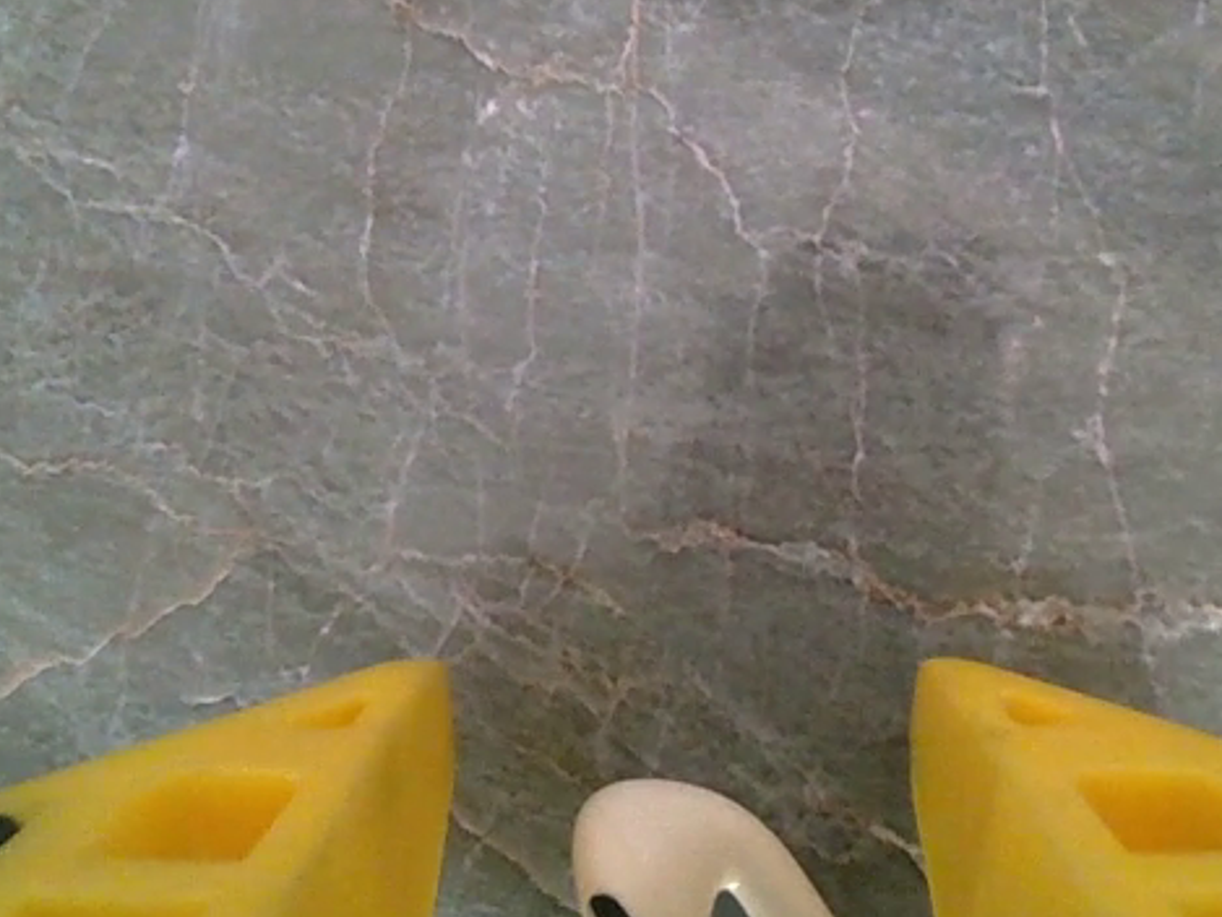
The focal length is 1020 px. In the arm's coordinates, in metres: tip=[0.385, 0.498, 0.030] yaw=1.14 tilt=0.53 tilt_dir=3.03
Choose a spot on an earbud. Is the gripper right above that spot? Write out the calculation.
Earbud: at (663, 847)
Spot straight below the gripper: (690, 692)
Offset right in the image ≈ -0.001 m
Offset up in the image ≈ -0.012 m
Image right, in the arm's axes = (cos(yaw), sin(yaw)) = (cos(1.14), sin(1.14)) = (0.418, 0.909)
Image up, in the arm's axes = (-sin(yaw), cos(yaw)) = (-0.909, 0.418)
Move = offset right × image right + offset up × image up = -0.001 × (0.418, 0.909) + (-0.012) × (-0.909, 0.418) = (0.010, -0.006) m
New position = tip + move = (0.385, 0.498) + (0.010, -0.006) = (0.395, 0.492) m
Length of the move = √(0.010² + (-0.006)²) = 0.012 m
Lined up (within 0.02 m)? 0.012 < 0.02, so yes
